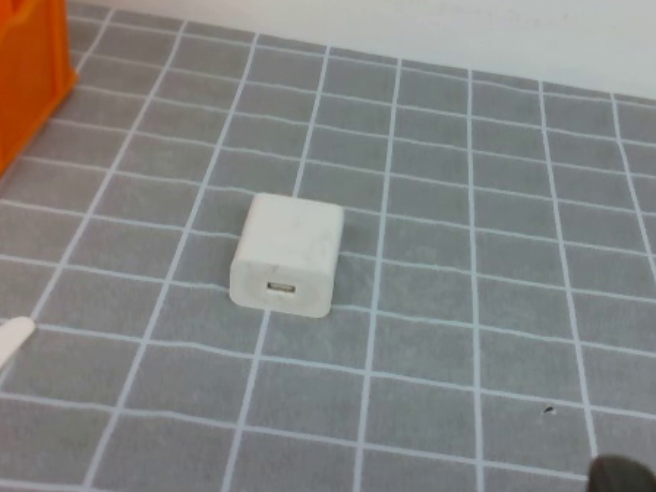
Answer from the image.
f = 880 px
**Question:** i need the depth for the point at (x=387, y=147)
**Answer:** 514 millimeters

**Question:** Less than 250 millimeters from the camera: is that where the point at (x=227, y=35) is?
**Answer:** No

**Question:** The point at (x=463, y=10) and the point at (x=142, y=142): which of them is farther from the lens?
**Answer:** The point at (x=463, y=10)

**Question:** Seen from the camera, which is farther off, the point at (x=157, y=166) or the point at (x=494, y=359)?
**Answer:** The point at (x=157, y=166)

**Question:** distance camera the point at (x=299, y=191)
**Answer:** 474 millimeters

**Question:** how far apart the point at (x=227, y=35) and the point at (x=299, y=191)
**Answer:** 166 millimeters

